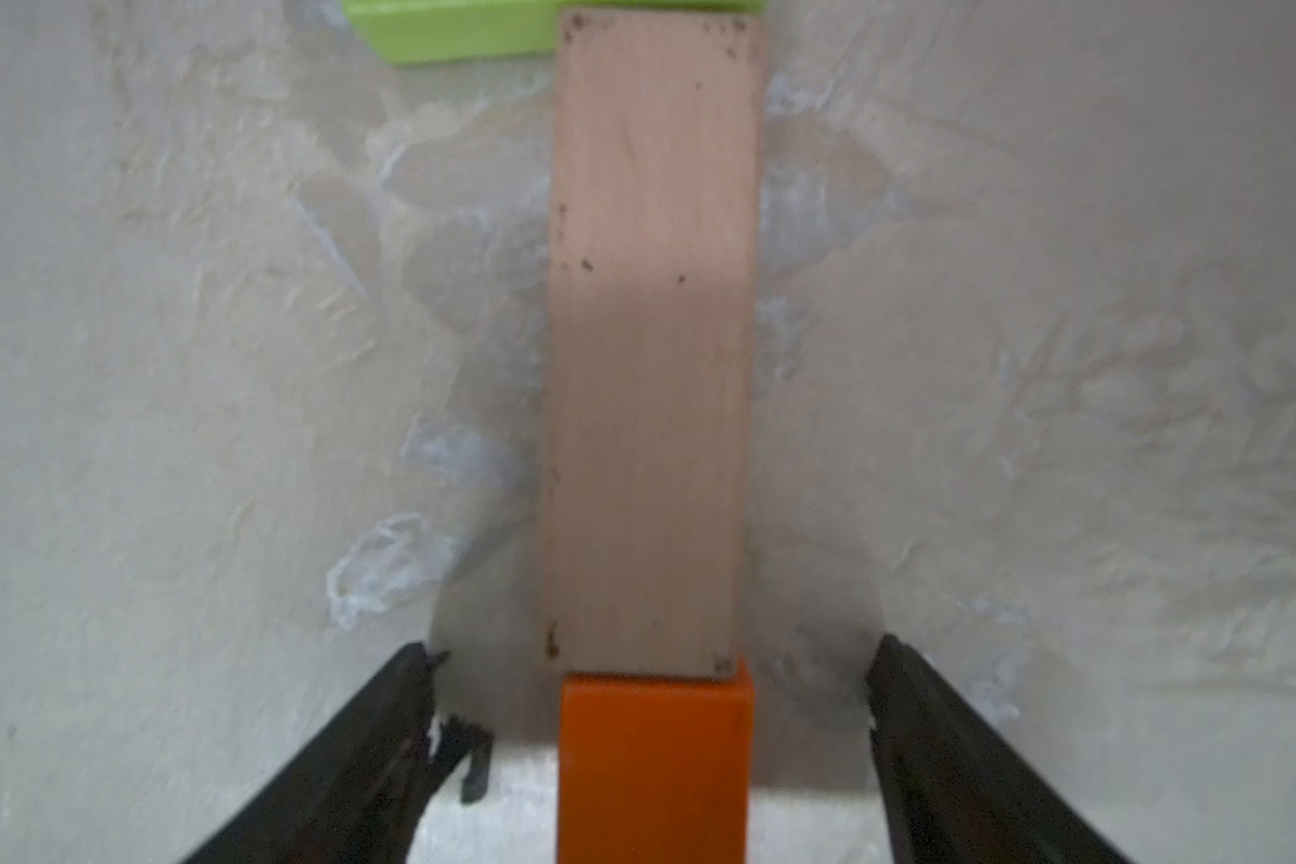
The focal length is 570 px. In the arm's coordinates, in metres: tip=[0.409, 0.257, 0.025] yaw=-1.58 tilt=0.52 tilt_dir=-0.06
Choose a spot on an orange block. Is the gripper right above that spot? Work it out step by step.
Orange block: pixel (656, 737)
Where the gripper would land: (659, 694)
Error right in the picture ≈ -0.001 m
Error up in the picture ≈ -0.001 m
Picture right, in the arm's axes = (cos(yaw), sin(yaw)) = (cos(-1.58), sin(-1.58)) = (-0.009, -1.000)
Picture up, in the arm's axes = (-sin(yaw), cos(yaw)) = (1.000, -0.009)
Move = error right * picture right + error up * picture up = -0.001 * (-0.009, -1.000) + (-0.001) * (1.000, -0.009) = (-0.001, 0.001) m
New position = tip + move = (0.409, 0.257) + (-0.001, 0.001) = (0.408, 0.258) m
Distance to move = sqrt((-0.001)^2 + 0.001^2) = 0.001 m
Lined up (within 0.02 m)? 0.001 < 0.02, so yes
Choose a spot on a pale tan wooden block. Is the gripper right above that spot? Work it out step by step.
Pale tan wooden block: pixel (661, 76)
Where the gripper would land: (659, 694)
Error right in the picture ≈ -0.001 m
Error up in the picture ≈ 0.089 m
Picture right, in the arm's axes = (cos(yaw), sin(yaw)) = (cos(-1.58), sin(-1.58)) = (-0.009, -1.000)
Picture up, in the arm's axes = (-sin(yaw), cos(yaw)) = (1.000, -0.009)
Move = error right * picture right + error up * picture up = -0.001 * (-0.009, -1.000) + 0.089 * (1.000, -0.009) = (0.089, 0.000) m
New position = tip + move = (0.409, 0.257) + (0.089, 0.000) = (0.498, 0.257) m
Distance to move = sqrt(0.089^2 + 0.000^2) = 0.089 m
Lined up (within 0.02 m)? 0.089 >= 0.02, so no
